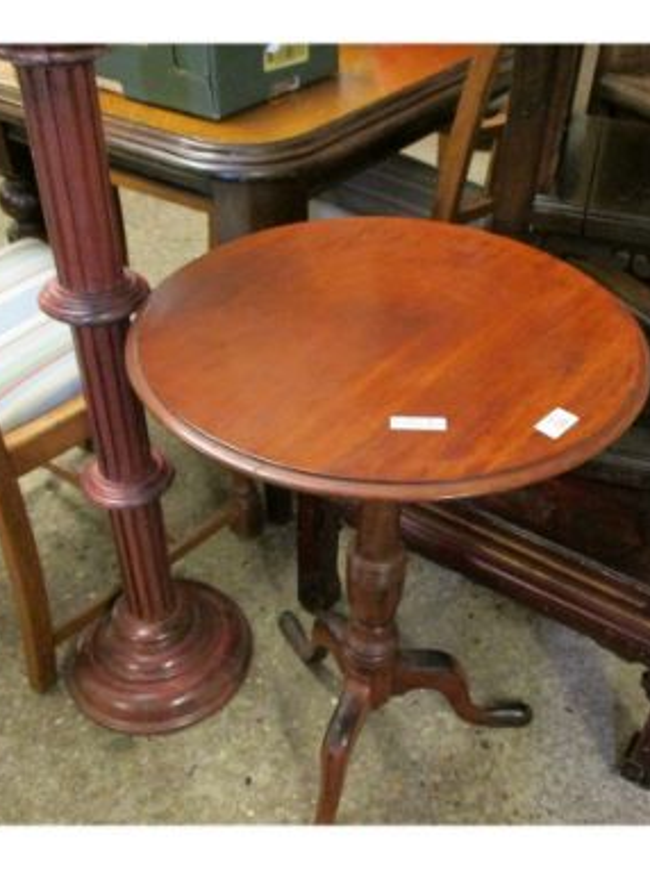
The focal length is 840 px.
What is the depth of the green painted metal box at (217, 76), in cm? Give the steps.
Endpoints: (97, 75), (336, 75)
True size ≈ 37.4 cm
Size in the image = 336 - 97 = 239 px
Distance from the camera = focal length · true size / size in the image = 840 · 37.4 / 239 = 131.4 cm
